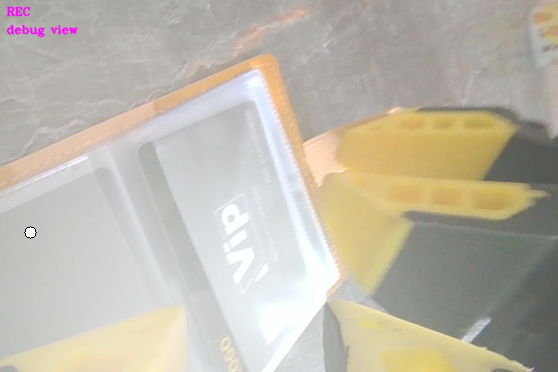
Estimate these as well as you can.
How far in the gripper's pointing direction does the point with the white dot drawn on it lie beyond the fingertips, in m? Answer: 0.015
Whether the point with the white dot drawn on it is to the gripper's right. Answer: nope
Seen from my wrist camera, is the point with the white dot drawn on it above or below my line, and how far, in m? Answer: up by 0.014
